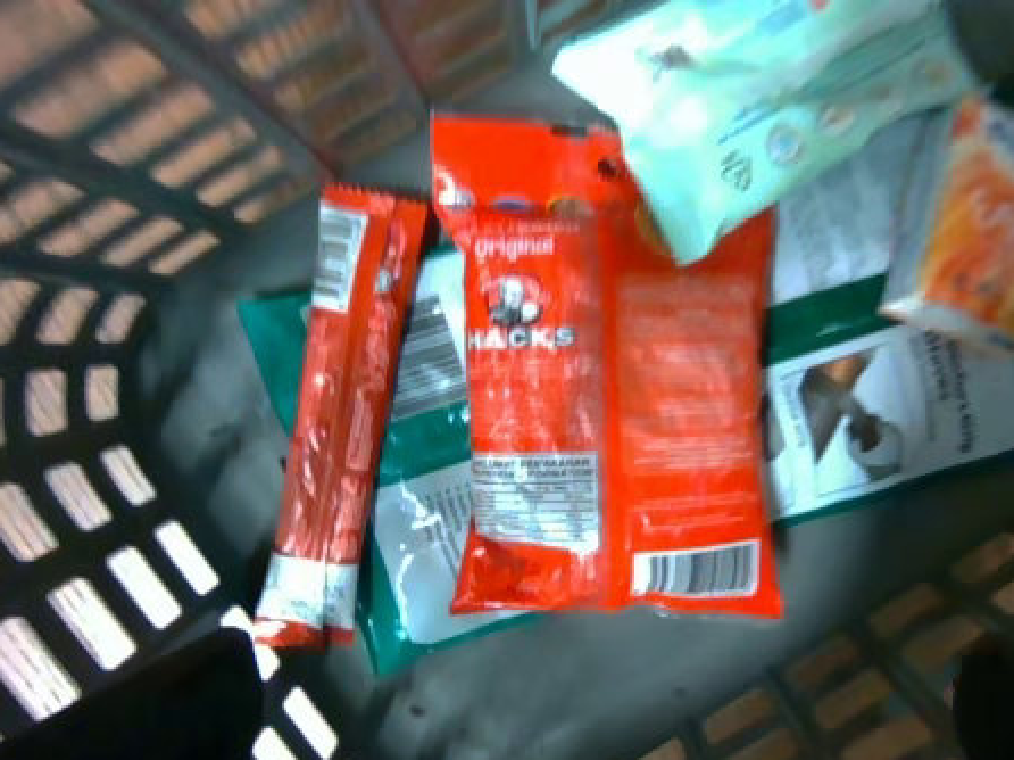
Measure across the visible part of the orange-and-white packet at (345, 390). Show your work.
Physical size ~ 15.5 cm
Opposite edges: (306, 645), (377, 191)
Size in the image = sqrt((377 - 306)**2 + (645 - 191)**2) = 460 px
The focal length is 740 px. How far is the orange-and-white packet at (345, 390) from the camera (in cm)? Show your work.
Distance from the camera = focal length * physical size / size in the image = 740 * 15.5 / 460 = 24.9 cm
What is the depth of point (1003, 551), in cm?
26.6
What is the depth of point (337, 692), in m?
0.269
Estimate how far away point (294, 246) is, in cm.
24.9
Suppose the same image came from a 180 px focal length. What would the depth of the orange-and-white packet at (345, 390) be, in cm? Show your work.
Distance from the camera = focal length * physical size / size in the image = 180 * 15.5 / 460 = 6.1 cm
